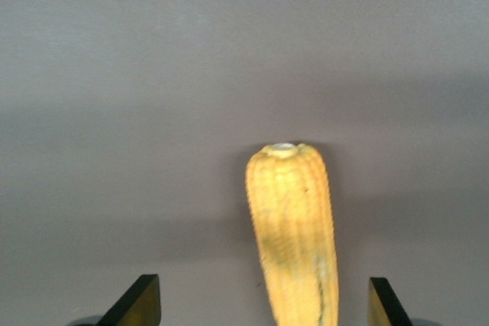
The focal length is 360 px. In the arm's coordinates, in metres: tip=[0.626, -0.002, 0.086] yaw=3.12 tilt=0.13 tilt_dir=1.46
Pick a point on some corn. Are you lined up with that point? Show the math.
Corn: at (294, 237)
Spot straight below the gripper: (272, 239)
Error right in the picture ~ 0.013 m
Error up in the picture ~ 0.001 m
Picture right, in the arm's axes = (cos(yaw), sin(yaw)) = (cos(3.12), sin(3.12)) = (-1.000, 0.022)
Picture up, in the arm's axes = (-sin(yaw), cos(yaw)) = (-0.022, -1.000)
Move = error right * picture right + error up * picture up = 0.013 * (-1.000, 0.022) + 0.001 * (-0.022, -1.000) = (-0.013, -0.001) m
Target = tip + move = (0.626, -0.002) + (-0.013, -0.001) = (0.613, -0.003) m
Distance to move = sqrt((-0.013)**2 + (-0.001)**2) = 0.013 m
Lined up (within 0.02 m)? 0.013 < 0.02, so yes
